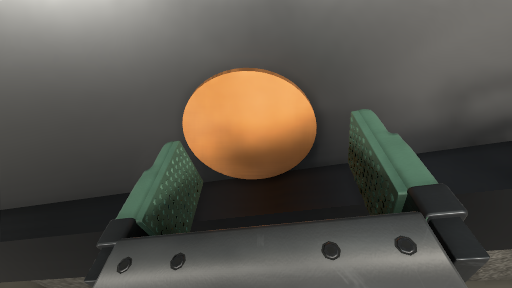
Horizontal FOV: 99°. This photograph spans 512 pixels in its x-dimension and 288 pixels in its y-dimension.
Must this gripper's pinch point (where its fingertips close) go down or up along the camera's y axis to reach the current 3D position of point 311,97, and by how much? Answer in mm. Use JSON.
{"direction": "up", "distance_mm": 35}

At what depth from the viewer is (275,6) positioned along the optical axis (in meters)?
0.112

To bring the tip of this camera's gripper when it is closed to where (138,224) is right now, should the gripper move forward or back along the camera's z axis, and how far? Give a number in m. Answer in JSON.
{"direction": "back", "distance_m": 0.042}

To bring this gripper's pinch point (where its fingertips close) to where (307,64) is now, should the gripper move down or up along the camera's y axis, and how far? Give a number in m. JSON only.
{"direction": "up", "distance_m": 0.052}

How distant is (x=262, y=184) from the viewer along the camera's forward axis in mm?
185

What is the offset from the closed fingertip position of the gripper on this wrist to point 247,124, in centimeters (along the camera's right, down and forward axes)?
(-1.2, -1.8, 2.1)

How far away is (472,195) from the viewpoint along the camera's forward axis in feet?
0.465

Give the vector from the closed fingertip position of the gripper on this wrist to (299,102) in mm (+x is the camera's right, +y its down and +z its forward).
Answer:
(22, -31, 9)

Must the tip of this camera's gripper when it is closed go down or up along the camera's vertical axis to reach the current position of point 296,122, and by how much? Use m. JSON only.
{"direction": "up", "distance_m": 0.019}

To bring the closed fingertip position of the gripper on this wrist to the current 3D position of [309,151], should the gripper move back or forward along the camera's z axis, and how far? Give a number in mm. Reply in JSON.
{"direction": "forward", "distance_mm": 43}

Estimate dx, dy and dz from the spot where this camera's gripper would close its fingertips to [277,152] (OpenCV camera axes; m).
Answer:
(0.010, 0.002, 0.037)

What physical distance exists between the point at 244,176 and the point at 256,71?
9.2 centimetres

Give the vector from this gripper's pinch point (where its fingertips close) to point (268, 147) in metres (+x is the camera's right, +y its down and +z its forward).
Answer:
(0.003, -0.002, 0.034)

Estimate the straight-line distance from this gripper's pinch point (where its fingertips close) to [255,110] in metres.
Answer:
0.031

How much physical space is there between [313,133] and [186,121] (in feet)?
0.294

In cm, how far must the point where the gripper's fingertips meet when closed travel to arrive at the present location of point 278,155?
4.1

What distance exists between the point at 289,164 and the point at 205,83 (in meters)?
0.089

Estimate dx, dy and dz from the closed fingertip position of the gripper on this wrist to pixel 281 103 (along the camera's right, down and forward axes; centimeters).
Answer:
(1.0, -3.1, 1.0)

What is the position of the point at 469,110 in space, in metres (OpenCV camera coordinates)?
(0.144, -0.023, 0.147)

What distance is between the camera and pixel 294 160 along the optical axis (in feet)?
0.568
